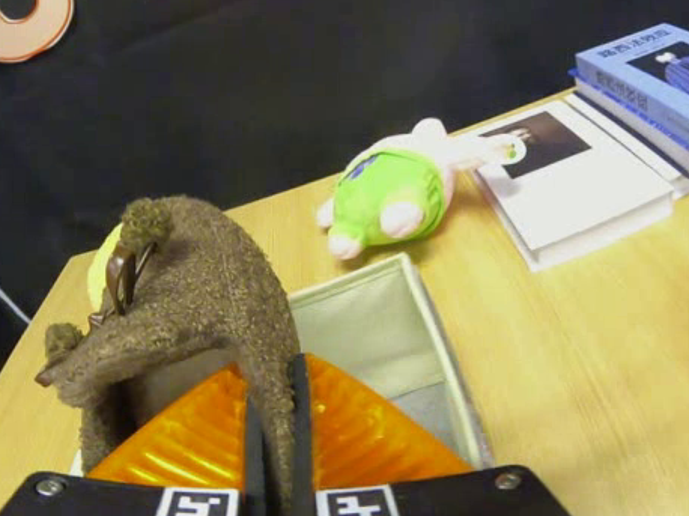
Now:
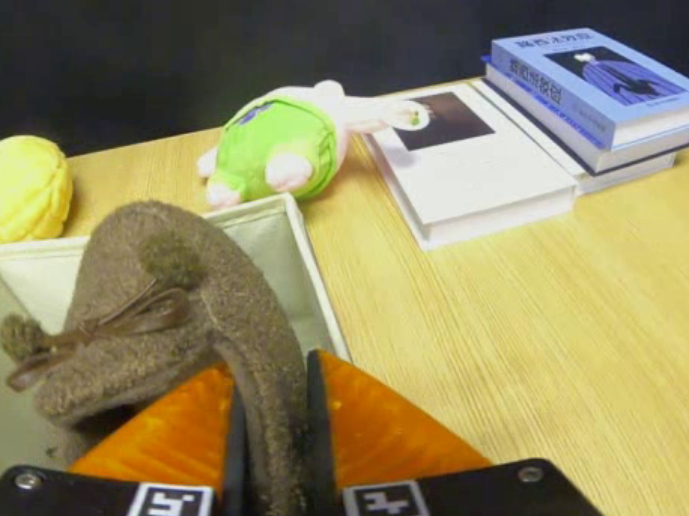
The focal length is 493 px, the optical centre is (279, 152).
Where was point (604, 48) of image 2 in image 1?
[682, 44]
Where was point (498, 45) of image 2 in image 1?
[582, 58]
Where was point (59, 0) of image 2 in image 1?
[160, 74]
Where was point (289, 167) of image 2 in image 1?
[401, 215]
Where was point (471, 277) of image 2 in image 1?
[583, 296]
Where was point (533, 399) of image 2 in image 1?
[643, 408]
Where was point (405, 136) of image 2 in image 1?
[507, 167]
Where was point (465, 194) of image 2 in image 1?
[569, 214]
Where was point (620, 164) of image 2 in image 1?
out of view
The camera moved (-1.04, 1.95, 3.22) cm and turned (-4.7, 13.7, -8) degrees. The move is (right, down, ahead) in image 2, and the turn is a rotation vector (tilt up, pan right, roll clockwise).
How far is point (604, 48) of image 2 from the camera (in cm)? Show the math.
In image 1: (682, 44)
Lens distortion: too large to triangulate
Depth by eye ≈ 50.6 cm
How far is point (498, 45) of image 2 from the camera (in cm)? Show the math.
In image 1: (582, 58)
Lens distortion: too large to triangulate
Depth by eye ≈ 56.4 cm
